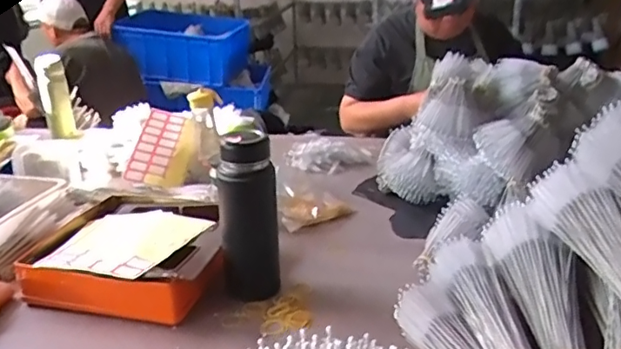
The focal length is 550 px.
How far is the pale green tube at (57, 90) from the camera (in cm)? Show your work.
Opposite edges: (45, 53), (66, 139)
Actual size ≈ 22.4 cm
Size in pixels = √((66 − 45)² + (139 − 53)²) = 89 px
Distance = focal length × actual size / size in pixels = 550 × 22.4 / 89 = 138.4 cm
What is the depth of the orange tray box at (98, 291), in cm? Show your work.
Opposite edges: (24, 254), (219, 271)
Actual size ≈ 30.4 cm
Size in pixels = √((219 − 24)² + (271 − 254)²) = 196 px
Distance = focal length × actual size / size in pixels = 550 × 30.4 / 196 = 85.3 cm
